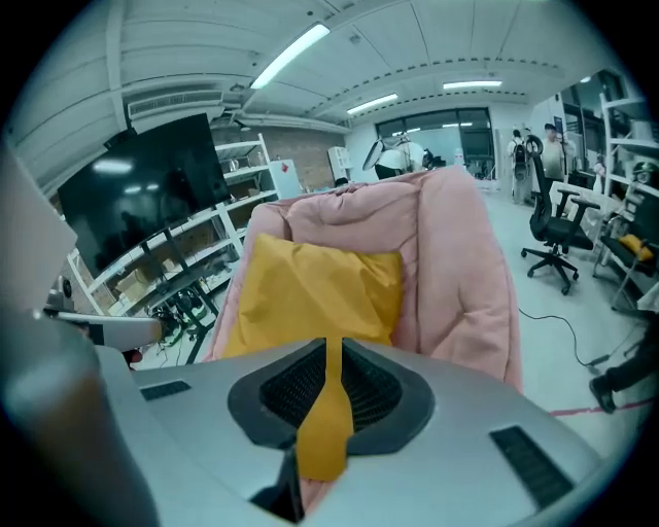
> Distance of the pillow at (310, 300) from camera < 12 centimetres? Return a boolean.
false
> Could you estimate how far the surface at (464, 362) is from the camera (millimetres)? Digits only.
163
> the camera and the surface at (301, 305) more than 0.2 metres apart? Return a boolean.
true
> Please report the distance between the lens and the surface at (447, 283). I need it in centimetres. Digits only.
24.5
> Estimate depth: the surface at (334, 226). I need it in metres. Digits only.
0.404
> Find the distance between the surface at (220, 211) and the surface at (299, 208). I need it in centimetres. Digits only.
195.8
